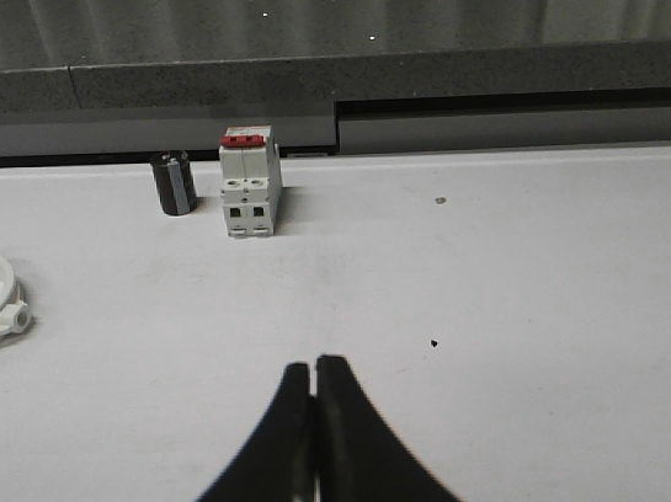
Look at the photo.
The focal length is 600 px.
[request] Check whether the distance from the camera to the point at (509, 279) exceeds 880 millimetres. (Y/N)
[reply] N
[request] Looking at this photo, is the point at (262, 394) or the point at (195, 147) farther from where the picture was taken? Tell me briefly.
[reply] The point at (195, 147) lies farther out.
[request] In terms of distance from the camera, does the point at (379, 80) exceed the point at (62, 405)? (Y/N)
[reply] Y
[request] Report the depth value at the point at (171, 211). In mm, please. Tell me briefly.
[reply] That's 486 millimetres.
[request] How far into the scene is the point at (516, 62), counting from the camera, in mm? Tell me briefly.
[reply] Looks like 502 millimetres.
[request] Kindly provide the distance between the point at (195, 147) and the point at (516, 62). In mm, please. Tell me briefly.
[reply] It comes to 298 millimetres.
